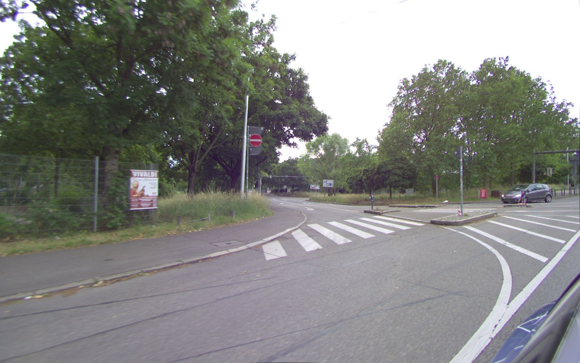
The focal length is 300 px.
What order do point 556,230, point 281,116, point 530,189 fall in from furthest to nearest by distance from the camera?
point 530,189
point 281,116
point 556,230

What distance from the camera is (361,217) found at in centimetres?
1474

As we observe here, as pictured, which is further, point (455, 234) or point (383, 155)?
point (383, 155)

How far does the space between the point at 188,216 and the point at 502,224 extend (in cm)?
1134

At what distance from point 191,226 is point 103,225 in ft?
8.15

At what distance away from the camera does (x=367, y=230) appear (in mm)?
10010

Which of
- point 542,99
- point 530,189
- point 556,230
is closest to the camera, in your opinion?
point 556,230

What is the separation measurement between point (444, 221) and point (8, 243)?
13.1 meters

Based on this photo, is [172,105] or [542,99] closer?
[172,105]

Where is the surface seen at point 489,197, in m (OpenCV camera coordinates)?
(19.72, 1.85, 29.05)

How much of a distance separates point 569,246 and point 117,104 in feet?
39.9

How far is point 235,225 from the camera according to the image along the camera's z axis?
407 inches

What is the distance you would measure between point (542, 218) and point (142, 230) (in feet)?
49.2

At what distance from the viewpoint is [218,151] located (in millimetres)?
22710

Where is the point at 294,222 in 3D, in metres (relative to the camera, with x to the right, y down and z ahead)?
(0.35, 1.74, 12.12)

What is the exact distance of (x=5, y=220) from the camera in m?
7.22

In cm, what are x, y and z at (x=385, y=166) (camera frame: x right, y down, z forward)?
(1123, -120, 3373)

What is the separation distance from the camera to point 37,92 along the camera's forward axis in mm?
7931

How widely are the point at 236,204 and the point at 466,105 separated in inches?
1294

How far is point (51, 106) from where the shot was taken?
26.0ft

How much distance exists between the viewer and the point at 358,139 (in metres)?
56.2

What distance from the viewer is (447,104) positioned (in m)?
33.1

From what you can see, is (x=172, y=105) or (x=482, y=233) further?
(x=172, y=105)
